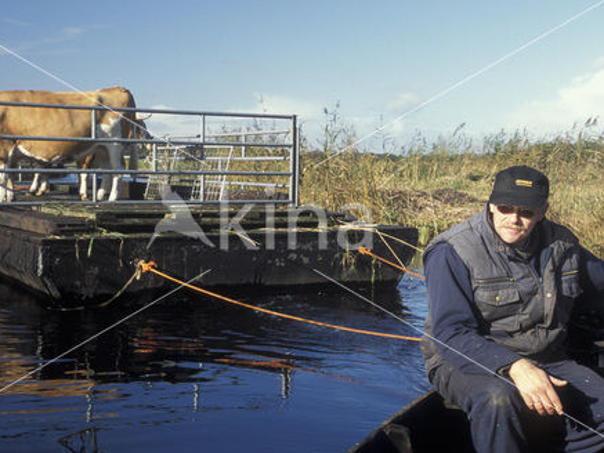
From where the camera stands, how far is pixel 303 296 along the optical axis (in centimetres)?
984

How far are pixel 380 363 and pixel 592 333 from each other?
253cm

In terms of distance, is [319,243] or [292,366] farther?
[319,243]

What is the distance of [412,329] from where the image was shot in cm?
838

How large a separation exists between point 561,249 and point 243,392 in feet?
8.99

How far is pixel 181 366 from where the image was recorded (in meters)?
6.66

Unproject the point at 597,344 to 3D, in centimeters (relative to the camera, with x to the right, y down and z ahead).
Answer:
(176, 70, 486)

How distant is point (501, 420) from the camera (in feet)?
11.9

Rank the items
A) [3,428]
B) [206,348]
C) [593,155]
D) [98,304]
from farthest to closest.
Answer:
[593,155] > [98,304] > [206,348] > [3,428]

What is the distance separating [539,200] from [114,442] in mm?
2802

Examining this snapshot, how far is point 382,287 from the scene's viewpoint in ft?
34.3

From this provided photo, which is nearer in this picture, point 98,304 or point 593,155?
point 98,304

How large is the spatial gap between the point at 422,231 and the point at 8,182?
23.2 feet

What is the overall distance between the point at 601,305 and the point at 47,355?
4.62 meters

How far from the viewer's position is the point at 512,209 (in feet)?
13.2

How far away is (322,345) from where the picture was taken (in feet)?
24.8

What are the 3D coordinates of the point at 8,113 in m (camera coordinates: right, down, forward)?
(-4.90, -1.88, 13.14)

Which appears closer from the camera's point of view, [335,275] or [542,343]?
[542,343]

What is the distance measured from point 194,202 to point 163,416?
17.6 ft

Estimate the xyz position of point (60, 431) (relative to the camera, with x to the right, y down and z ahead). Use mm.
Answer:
(-1490, 1265, 4877)

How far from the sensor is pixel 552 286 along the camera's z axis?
4.09 meters

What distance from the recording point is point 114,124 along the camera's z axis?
41.5ft

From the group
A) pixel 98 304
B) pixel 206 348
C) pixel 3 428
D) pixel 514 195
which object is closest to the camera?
pixel 514 195
